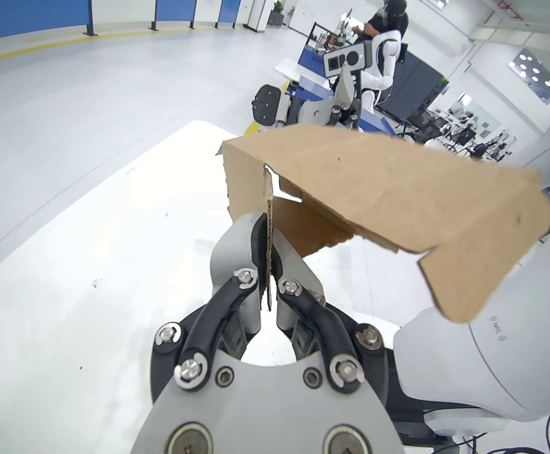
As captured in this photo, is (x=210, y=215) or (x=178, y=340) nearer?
(x=178, y=340)

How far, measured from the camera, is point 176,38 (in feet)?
11.651

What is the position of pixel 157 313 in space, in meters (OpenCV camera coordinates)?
(-0.181, 0.132, 0.303)

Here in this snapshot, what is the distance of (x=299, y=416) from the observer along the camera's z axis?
1.93 inches

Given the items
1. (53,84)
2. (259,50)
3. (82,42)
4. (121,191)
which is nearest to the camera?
(121,191)

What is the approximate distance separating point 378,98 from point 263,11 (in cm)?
551.2

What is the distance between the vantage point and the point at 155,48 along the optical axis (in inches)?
113.35

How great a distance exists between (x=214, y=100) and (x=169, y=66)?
926mm

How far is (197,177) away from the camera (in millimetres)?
525

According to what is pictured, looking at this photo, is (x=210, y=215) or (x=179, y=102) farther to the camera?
(x=179, y=102)

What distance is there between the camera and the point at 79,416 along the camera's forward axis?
0.199m

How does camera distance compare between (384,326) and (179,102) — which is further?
(179,102)

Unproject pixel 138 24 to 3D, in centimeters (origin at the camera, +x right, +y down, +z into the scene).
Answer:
(-223.2, -332.7, 310.3)

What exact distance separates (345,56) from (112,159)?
1.623 metres

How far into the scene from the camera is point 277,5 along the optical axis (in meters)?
5.536

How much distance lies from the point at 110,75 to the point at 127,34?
1666 mm

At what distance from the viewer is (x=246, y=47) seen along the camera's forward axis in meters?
4.765

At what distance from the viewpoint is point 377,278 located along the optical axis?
166.8cm

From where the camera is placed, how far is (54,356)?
0.221 metres

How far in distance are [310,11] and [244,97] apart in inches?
198.07

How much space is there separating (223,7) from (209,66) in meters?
2.924

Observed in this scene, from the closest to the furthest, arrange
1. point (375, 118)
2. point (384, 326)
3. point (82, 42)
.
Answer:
point (384, 326) → point (375, 118) → point (82, 42)

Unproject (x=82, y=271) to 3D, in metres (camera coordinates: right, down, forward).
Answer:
(-0.298, 0.068, 0.294)
